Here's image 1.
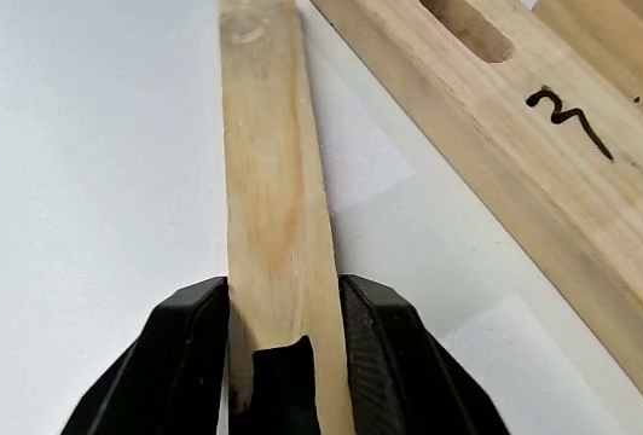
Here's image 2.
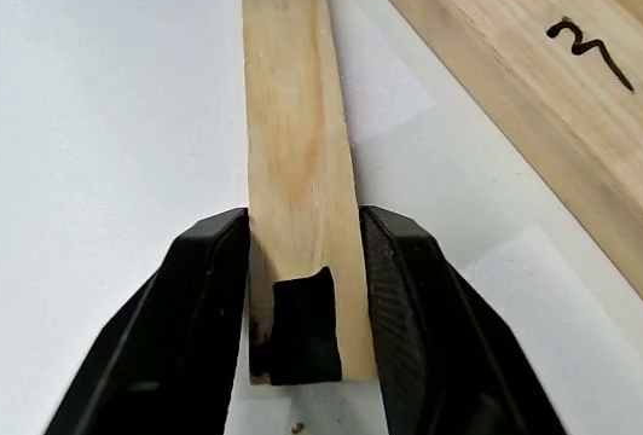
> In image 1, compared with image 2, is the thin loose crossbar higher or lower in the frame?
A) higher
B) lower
B)
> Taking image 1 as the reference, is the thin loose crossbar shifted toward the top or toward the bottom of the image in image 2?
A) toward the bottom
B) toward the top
B)
